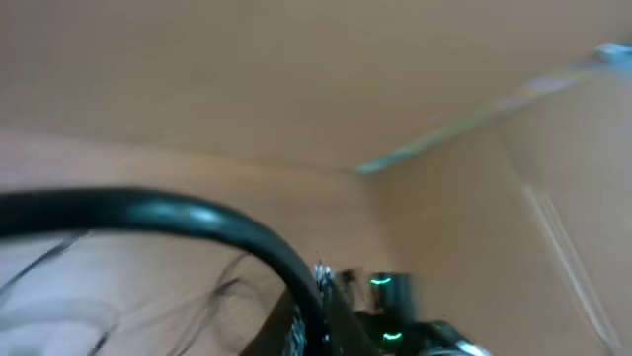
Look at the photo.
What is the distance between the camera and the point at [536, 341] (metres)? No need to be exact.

About 0.79 metres

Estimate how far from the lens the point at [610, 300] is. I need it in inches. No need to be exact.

About 28 inches

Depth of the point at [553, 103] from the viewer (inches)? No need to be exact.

About 31 inches

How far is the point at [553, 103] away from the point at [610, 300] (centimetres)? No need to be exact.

About 47 centimetres

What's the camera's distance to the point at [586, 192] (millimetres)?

About 750 millimetres

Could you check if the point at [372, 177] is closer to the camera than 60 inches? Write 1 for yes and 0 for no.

1

